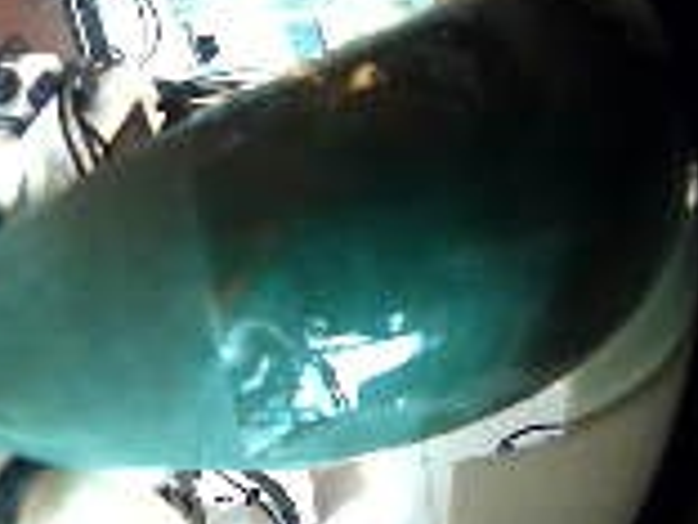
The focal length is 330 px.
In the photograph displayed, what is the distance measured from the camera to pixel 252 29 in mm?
3692

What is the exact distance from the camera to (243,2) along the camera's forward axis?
3.413 metres

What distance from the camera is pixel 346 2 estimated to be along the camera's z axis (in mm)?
3777

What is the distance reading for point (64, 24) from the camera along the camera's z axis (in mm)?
1664

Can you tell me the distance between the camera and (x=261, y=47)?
386.8cm
